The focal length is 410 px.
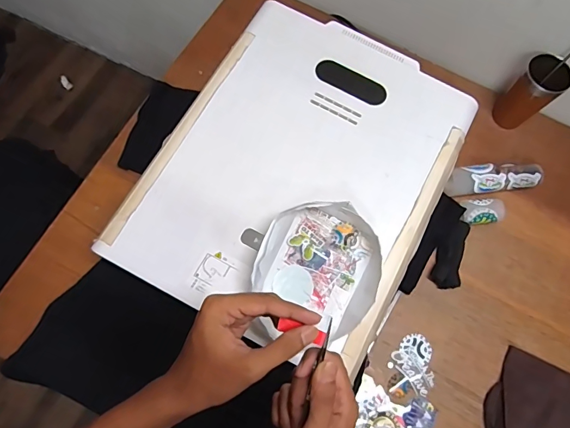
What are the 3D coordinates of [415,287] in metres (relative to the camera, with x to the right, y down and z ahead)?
(0.238, 0.134, 0.738)

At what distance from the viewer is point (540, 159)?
834 mm

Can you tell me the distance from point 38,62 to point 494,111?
1.80 metres

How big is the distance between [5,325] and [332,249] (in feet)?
1.80

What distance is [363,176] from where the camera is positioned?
619 millimetres

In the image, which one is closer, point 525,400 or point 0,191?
point 525,400

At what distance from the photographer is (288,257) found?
0.57 m

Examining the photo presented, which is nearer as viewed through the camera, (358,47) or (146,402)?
(146,402)

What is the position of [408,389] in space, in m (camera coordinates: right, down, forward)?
(0.210, 0.298, 0.687)

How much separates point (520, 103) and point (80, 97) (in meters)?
1.66

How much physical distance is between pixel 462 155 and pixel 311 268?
0.45 meters

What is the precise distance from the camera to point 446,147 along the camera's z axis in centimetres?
63.8

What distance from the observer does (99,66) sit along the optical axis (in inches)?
70.06

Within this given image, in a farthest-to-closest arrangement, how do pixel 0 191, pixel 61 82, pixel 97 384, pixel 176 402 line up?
1. pixel 61 82
2. pixel 0 191
3. pixel 97 384
4. pixel 176 402

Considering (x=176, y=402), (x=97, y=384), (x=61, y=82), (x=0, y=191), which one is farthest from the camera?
(x=61, y=82)

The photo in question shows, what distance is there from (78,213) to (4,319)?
20.5 cm

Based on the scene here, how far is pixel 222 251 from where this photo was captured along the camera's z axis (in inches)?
22.81

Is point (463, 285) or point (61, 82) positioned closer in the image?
point (463, 285)

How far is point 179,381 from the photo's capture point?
342mm

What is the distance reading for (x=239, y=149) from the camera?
627 millimetres

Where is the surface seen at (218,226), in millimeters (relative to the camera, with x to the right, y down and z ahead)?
(-94, 18, 591)

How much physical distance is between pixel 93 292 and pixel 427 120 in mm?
585

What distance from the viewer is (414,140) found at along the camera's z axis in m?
0.63
